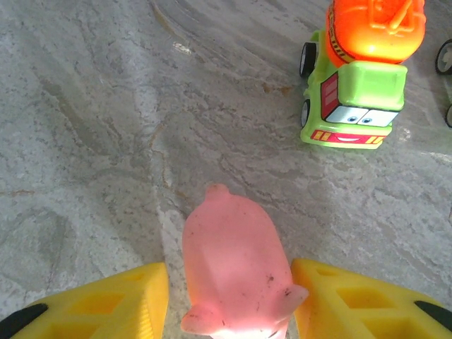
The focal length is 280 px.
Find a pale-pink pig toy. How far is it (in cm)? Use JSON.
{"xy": [245, 296], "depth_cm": 7.0}
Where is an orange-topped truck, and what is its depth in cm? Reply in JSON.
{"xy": [352, 59], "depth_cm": 8.2}
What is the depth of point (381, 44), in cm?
7.6
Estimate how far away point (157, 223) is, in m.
0.102
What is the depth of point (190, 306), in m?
0.095
